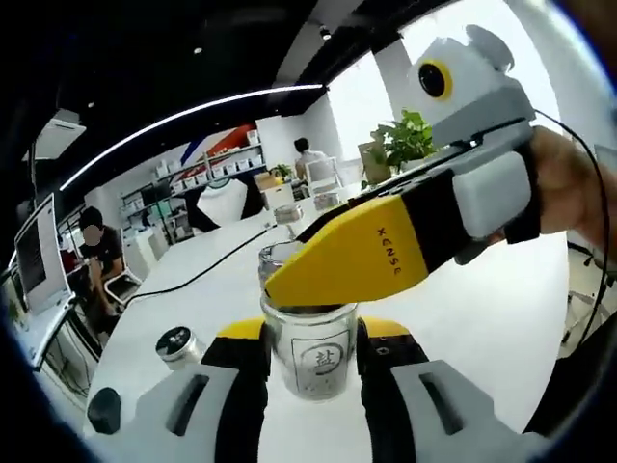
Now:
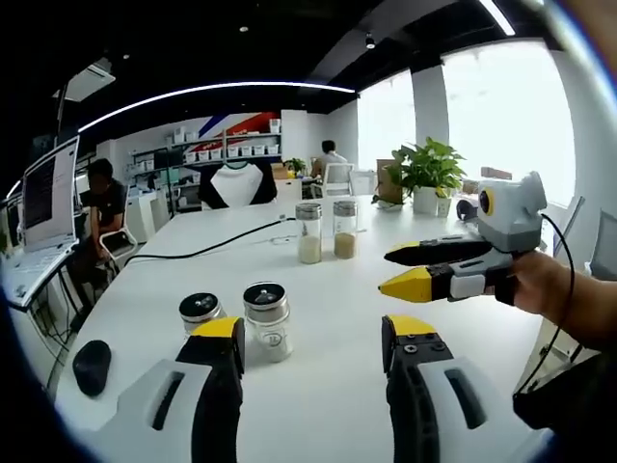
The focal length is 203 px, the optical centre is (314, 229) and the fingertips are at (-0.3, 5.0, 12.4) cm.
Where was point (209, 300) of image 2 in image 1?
[183, 334]
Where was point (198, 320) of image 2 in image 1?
[174, 358]
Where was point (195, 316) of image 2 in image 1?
[170, 354]
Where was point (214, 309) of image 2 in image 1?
[188, 342]
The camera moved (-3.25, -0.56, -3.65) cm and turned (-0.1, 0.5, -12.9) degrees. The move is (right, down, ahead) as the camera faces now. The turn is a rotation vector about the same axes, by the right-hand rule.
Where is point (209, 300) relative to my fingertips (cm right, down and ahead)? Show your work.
Same point in image 1: (183, 334)
Lens distortion: too large to triangulate
Estimated depth ~ 17.0 cm
Right of the camera ~ -10.3 cm
Down from the camera ~ 6.9 cm
Offset = (right, down, depth) - fingertips = (-10.3, 6.9, 17.0) - (-0.3, 5.0, 12.4) = (-10.0, 1.9, 4.6) cm
Between the fingers? no
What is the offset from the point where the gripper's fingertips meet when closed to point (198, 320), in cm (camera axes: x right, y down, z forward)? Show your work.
Same point in image 1: (174, 358)
Lens distortion: too large to triangulate
Estimated depth ~ 14.8 cm
Right of the camera ~ -10.6 cm
Down from the camera ~ 8.2 cm
Offset = (right, down, depth) - fingertips = (-10.6, 8.2, 14.8) - (-0.3, 5.0, 12.4) = (-10.3, 3.2, 2.4) cm
Between the fingers? no
